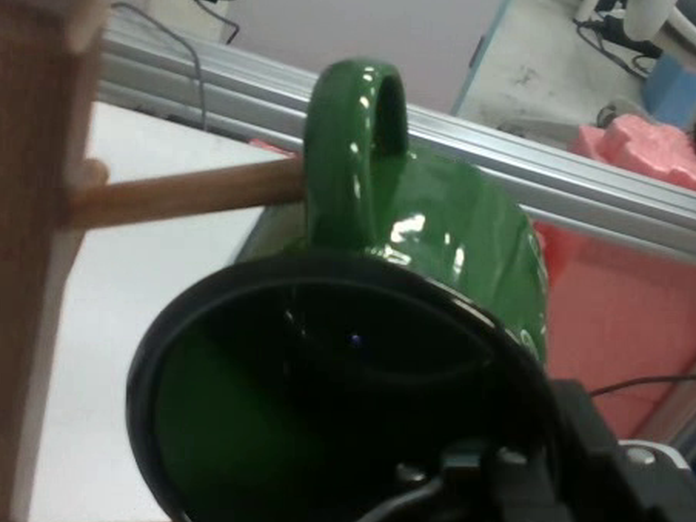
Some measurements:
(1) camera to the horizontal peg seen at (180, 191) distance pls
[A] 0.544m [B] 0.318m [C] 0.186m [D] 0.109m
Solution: C
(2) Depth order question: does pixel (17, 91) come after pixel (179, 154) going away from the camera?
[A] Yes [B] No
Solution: B
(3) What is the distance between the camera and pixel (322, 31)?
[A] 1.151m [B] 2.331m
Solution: A
